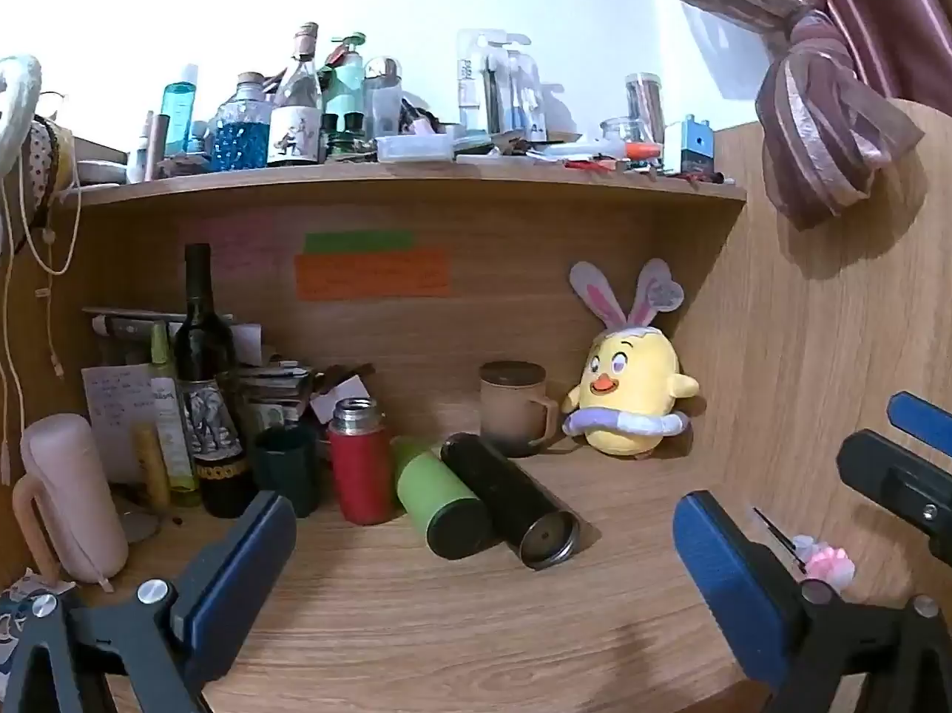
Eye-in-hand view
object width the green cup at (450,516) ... 6 cm
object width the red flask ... 6 cm
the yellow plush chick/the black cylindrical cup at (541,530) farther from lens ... the yellow plush chick
